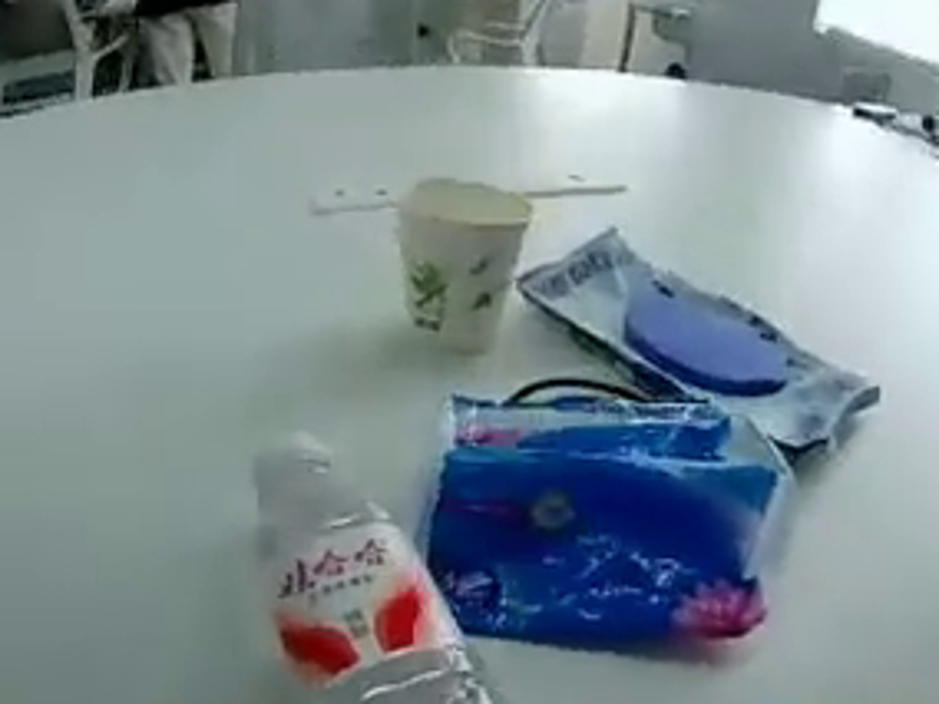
What's the minimum gripper opening that fits around the paper cup? Tell me briefly.
59 mm or so.
which one is more distant the paper cup or the red-and-white label
Tell me briefly.
The paper cup is the more distant one.
From the camera, how far is the blue tissue pack at (689, 342)? Tell me briefly.
409 mm.
